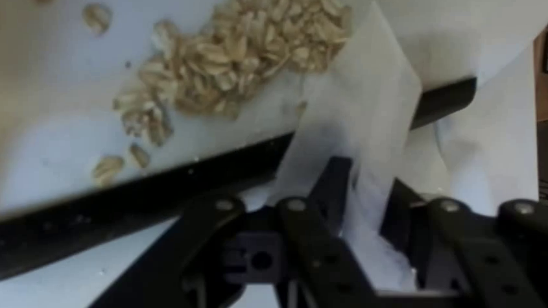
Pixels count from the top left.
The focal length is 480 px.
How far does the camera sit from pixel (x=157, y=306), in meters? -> 0.090 meters
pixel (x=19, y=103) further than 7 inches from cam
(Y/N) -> N
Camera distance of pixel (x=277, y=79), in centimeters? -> 15.0 centimeters
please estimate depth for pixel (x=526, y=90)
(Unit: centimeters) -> 25.7 centimeters
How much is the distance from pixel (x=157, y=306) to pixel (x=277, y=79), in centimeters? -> 8.3 centimeters
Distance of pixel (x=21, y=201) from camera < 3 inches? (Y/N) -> N
